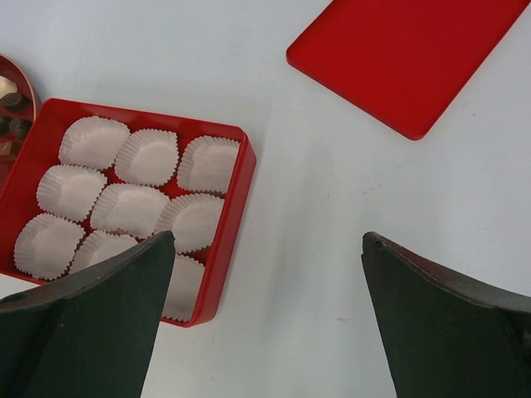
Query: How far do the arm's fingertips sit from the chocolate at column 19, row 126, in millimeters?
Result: 437 mm
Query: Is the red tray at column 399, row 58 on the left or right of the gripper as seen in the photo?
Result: Right
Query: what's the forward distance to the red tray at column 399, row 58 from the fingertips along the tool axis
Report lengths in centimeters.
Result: 29.9 cm
